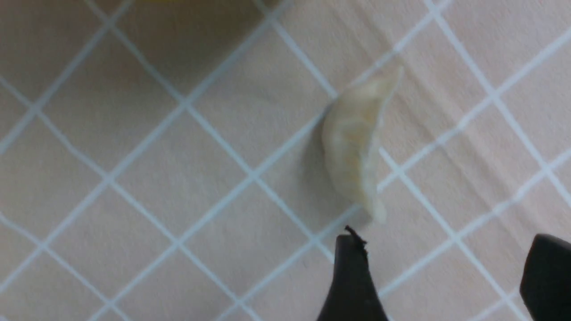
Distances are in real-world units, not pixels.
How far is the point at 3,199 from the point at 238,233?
0.348 ft

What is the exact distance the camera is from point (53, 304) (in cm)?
19.6

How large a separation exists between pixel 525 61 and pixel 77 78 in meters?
0.182

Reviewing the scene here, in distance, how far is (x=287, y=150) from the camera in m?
0.174

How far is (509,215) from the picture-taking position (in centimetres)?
18.3

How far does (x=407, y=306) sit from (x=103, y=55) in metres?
0.176

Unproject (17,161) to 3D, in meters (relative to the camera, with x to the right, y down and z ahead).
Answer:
(-0.118, -0.002, 0.176)

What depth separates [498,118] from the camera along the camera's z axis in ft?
0.559

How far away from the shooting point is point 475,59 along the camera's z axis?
0.164 metres

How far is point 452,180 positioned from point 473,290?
57mm

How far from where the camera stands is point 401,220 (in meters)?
0.183

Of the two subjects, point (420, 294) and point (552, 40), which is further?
point (420, 294)

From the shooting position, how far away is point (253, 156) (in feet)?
0.574

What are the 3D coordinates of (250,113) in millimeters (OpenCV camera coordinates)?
(-16, -22, 170)

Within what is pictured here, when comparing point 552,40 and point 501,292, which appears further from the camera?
point 501,292

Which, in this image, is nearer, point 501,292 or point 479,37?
point 479,37

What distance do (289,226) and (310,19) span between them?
0.293ft

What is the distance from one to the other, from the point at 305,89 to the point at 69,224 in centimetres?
12.3

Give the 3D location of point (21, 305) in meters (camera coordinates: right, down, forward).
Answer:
(-0.130, 0.068, 0.196)

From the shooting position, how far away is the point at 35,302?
0.196m

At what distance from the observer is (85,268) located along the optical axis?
0.624 feet
